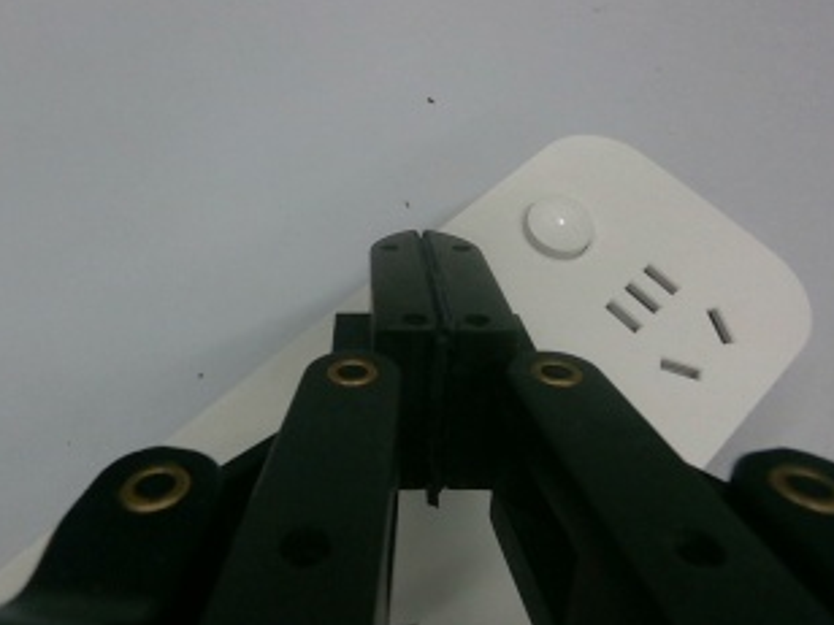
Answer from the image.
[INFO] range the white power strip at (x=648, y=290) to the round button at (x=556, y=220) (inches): 1
